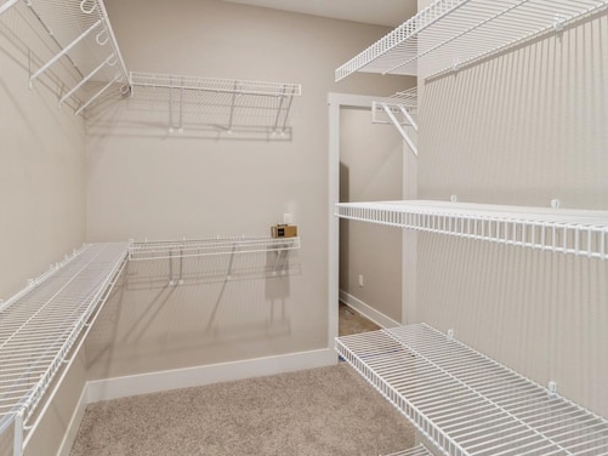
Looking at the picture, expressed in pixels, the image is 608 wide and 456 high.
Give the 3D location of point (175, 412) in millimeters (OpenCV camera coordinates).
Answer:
(-748, 1058, 2096)

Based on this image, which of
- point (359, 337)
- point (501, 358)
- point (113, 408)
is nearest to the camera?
point (501, 358)

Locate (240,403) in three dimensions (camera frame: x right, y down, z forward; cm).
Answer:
(-39, 104, 221)

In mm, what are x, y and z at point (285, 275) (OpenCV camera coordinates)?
(-140, 335, 2601)

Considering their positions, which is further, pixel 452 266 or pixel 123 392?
pixel 123 392

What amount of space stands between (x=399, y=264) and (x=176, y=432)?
2136 millimetres

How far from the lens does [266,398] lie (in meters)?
2.28

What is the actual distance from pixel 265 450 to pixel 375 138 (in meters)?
2.75

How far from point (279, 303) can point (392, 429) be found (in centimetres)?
100

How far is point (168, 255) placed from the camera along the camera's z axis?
2.25 metres

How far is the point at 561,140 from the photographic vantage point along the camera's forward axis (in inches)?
33.8

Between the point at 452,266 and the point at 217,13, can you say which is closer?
the point at 452,266

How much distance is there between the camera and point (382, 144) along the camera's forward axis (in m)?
3.46

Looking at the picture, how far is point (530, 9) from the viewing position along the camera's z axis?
853mm

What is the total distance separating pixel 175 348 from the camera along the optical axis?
2.33m

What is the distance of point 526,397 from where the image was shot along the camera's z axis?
0.92 metres

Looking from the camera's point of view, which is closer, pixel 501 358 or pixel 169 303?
pixel 501 358

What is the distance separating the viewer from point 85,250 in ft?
6.27

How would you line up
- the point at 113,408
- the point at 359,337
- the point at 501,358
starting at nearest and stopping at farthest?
the point at 501,358 < the point at 359,337 < the point at 113,408

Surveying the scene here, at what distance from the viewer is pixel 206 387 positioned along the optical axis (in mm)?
2369

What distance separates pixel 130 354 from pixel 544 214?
2295 millimetres

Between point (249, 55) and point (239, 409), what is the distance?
2.22 m

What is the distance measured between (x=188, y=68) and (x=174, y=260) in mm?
1234
